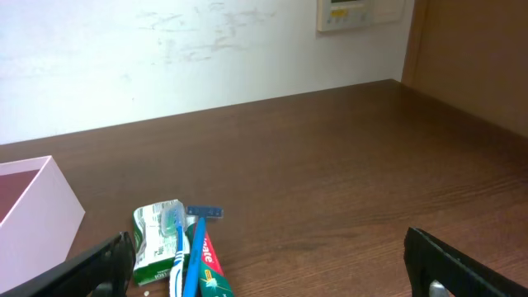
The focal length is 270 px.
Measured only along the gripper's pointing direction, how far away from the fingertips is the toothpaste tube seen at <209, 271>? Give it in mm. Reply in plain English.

In the gripper's forward direction, the gap from the tips to the toothpaste tube seen at <209, 271> measures 109 millimetres.

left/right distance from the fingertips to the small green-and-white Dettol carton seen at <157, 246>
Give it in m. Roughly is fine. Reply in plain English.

To line the gripper up with the small green-and-white Dettol carton seen at <157, 246>, it needs to move 0.11 metres left.

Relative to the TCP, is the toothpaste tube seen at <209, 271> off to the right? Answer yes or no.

no

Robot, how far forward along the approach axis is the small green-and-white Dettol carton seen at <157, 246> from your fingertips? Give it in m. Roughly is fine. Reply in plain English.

In the pointing direction, the distance still to close between the jaws and the small green-and-white Dettol carton seen at <157, 246> is 0.13 metres.

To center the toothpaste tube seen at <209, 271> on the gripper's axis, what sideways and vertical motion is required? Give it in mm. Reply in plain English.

To line the gripper up with the toothpaste tube seen at <209, 271> in its own frame, it should move 50 millimetres left and 140 millimetres down.

